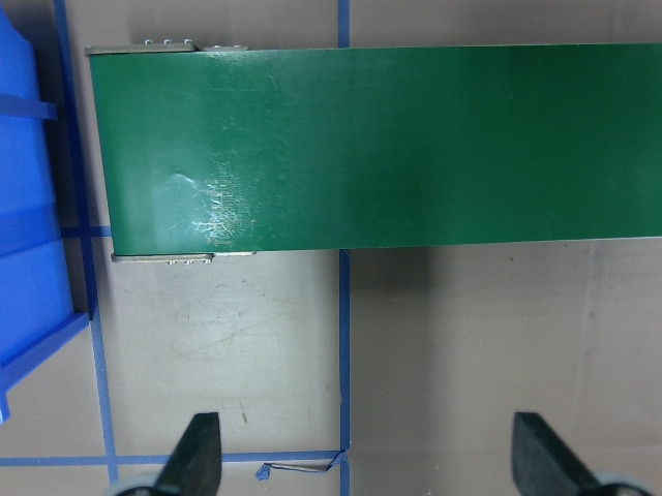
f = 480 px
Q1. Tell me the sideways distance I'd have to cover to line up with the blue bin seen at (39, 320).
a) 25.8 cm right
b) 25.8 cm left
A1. b) 25.8 cm left

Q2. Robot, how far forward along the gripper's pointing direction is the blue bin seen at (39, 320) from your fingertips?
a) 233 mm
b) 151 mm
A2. a) 233 mm

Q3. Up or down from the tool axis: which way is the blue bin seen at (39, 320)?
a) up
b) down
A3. b) down

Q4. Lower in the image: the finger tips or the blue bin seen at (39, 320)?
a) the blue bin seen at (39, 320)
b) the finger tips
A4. b) the finger tips

